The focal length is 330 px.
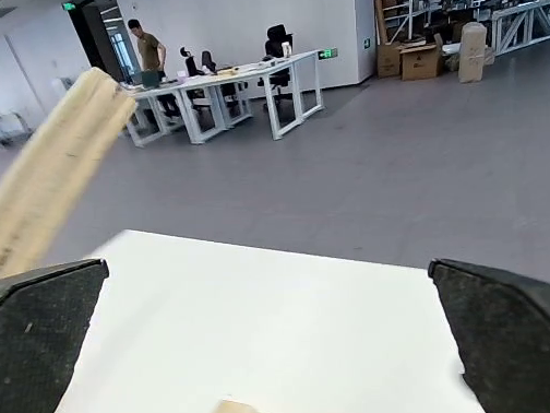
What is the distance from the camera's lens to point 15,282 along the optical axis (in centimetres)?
6.7

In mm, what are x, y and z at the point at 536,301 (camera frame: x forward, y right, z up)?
(63, 50, -18)

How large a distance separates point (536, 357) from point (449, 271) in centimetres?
2.9

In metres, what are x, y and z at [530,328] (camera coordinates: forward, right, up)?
(0.062, 0.049, -0.023)

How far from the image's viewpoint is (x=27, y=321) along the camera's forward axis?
65mm

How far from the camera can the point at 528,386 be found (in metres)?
0.062

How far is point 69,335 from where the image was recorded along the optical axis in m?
0.079

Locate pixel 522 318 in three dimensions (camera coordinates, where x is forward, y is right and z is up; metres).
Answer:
(0.064, 0.049, -0.022)

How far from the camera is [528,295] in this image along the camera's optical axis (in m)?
0.064

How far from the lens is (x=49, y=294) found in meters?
0.073

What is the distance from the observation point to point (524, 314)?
0.063 meters

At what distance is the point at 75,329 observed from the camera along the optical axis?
0.082 m

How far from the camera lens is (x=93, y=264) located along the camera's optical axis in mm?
93
